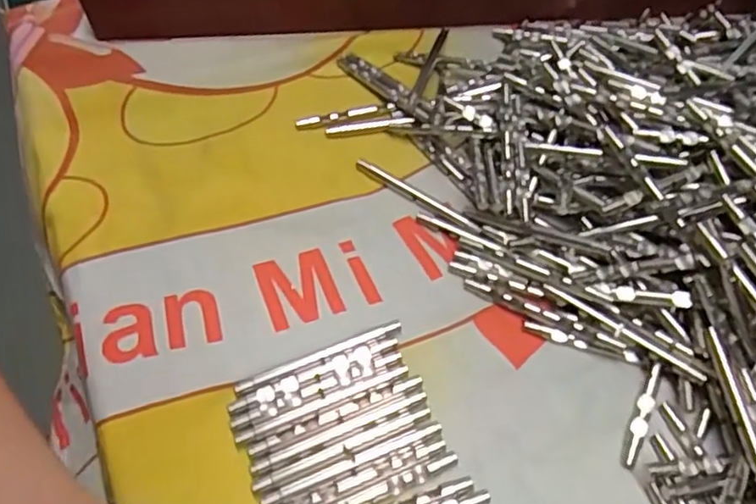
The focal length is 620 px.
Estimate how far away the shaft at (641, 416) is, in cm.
23.7
